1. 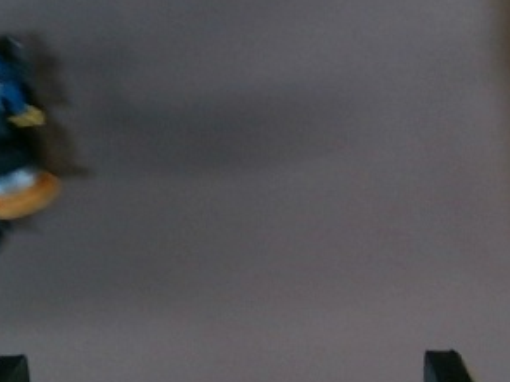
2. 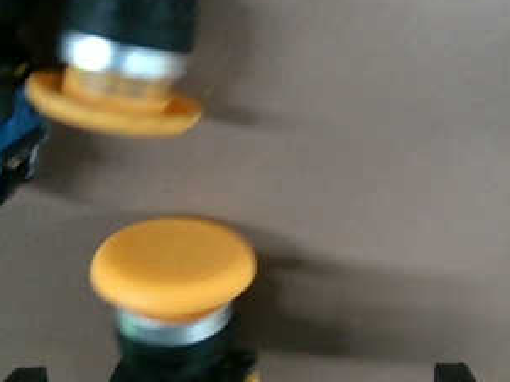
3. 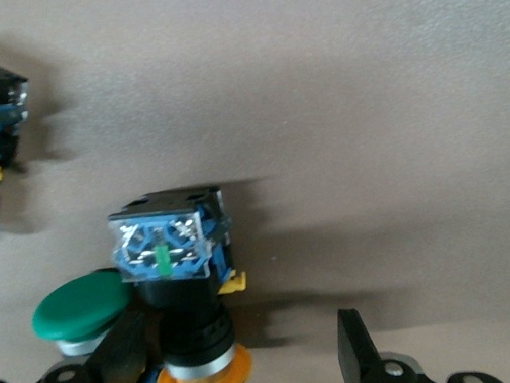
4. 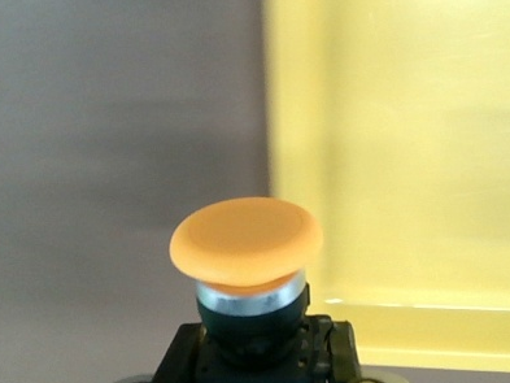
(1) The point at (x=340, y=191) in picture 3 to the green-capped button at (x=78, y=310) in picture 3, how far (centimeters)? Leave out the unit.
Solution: 10.8
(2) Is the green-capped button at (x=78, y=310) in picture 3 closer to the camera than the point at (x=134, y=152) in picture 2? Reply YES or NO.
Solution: YES
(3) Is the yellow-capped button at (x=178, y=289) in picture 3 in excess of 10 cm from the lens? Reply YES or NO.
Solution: YES
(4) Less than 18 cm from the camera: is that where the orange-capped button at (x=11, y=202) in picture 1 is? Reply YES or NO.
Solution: NO
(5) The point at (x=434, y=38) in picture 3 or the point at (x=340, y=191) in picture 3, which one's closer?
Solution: point at (x=434, y=38) in picture 3
